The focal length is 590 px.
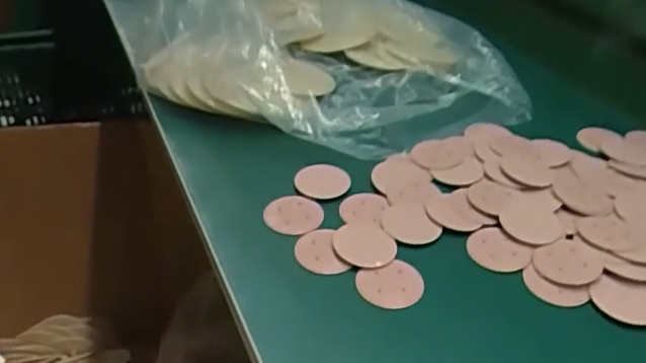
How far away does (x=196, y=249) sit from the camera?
841mm

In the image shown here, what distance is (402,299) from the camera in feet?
1.240

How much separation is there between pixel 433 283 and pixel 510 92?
0.827 feet

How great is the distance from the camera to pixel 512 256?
406 millimetres

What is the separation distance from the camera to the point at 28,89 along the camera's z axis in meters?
1.474

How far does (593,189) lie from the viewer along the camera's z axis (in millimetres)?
462

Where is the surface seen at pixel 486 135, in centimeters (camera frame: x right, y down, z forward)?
(14.4, -4.0, 51.9)

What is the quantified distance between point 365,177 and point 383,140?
0.043m

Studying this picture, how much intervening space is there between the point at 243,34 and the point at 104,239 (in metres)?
0.462

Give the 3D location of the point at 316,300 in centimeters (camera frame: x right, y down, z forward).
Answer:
(-0.4, 7.6, 37.9)

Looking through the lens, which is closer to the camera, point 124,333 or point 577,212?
point 577,212

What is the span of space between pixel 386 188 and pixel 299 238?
9.0cm

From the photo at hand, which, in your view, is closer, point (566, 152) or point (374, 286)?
point (374, 286)

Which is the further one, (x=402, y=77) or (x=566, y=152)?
(x=402, y=77)

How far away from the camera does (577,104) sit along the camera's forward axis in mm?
1098

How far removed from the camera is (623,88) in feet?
3.821

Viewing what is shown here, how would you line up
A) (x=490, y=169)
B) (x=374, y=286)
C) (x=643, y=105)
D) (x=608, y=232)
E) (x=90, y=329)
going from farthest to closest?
(x=643, y=105) → (x=90, y=329) → (x=490, y=169) → (x=608, y=232) → (x=374, y=286)

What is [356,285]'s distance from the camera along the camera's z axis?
383 mm

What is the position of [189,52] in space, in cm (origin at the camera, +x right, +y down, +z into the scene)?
(-11.9, -11.6, 52.9)

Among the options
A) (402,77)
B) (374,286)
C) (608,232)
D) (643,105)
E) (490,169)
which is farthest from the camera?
(643,105)

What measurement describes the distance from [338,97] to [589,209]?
238 mm

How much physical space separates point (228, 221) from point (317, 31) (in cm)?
26.3

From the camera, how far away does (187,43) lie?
538 mm
